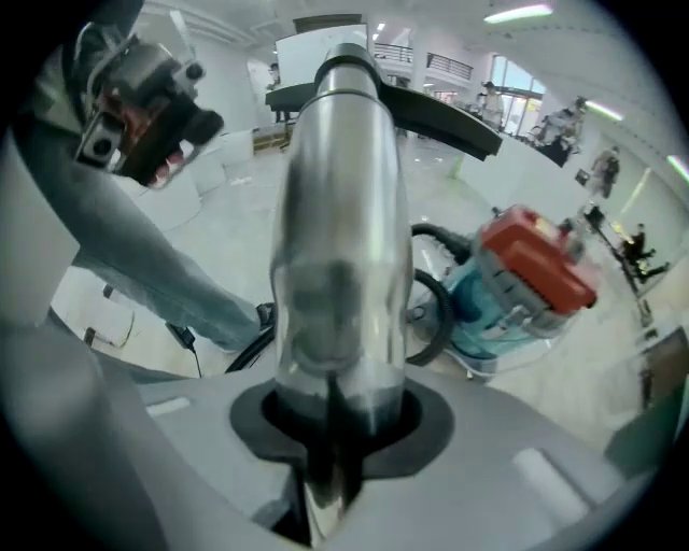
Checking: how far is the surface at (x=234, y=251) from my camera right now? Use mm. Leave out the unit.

786

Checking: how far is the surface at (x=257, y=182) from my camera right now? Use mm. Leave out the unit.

1337

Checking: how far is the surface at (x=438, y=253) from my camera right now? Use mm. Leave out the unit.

717

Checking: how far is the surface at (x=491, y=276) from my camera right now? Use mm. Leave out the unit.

251

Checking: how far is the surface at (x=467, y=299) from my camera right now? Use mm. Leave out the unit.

332

